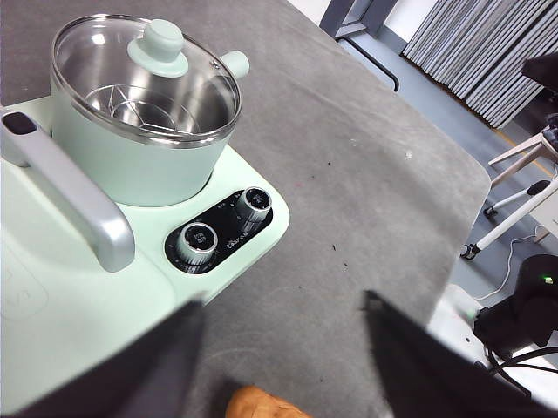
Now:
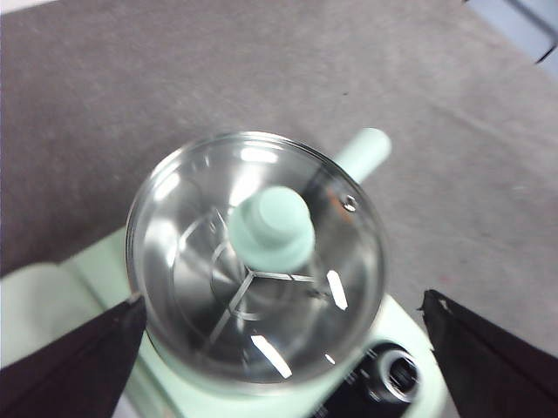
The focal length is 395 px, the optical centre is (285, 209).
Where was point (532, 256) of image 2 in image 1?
[362, 179]
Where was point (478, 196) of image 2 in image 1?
[324, 140]
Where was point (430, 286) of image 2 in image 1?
[288, 188]
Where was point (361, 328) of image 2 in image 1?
[221, 132]
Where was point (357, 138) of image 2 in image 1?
[225, 55]
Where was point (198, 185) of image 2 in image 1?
[104, 44]
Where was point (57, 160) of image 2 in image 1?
out of view
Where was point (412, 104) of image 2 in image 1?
[276, 79]
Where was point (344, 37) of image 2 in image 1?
[223, 30]
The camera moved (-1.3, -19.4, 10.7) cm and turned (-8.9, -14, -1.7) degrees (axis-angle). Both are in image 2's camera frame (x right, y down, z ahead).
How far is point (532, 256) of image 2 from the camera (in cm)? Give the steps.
Match in image 1: (362, 179)
Lens distortion: small
With the camera's turn undone = (362, 179) rotated by (8.9, 14, 1.7) degrees = (475, 115)
Disparity in y = 115 - 256 = -141 px
Pixels from centre = 115 - 209 = -94 px
Depth = (focal length * move down - pixels from centre * move ahead) / disparity = (395 * (-19.4) - (-94) * 10.7) / (-141) = (-7663 - (-1005.8)) / (-141) = -6657.2 / (-141) = 47.2 cm
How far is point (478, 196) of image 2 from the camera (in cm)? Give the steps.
Match in image 1: (324, 140)
Lens distortion: small
With the camera's turn undone = (324, 140) rotated by (8.9, 14, 1.7) degrees = (433, 71)
Disparity in y = 71 - 196 = -125 px
Pixels from centre = 71 - 209 = -138 px
Depth = (focal length * move down - pixels from centre * move ahead) / disparity = (395 * (-19.4) - (-138) * 10.7) / (-125) = (-7663 - (-1476.6)) / (-125) = -6186.4 / (-125) = 49.5 cm
